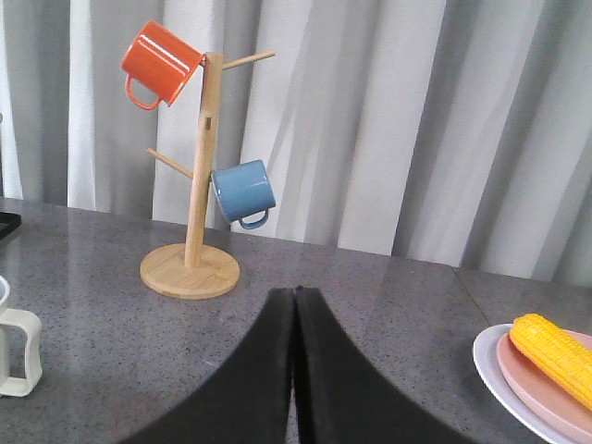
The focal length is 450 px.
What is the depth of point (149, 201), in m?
0.77
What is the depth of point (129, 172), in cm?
75.4
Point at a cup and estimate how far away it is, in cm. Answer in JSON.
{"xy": [241, 187], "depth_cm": 55.4}
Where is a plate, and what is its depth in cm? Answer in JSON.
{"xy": [486, 342], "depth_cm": 52.7}
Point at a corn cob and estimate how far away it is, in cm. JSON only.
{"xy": [564, 360], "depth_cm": 46.8}
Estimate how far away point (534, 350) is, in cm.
49.5
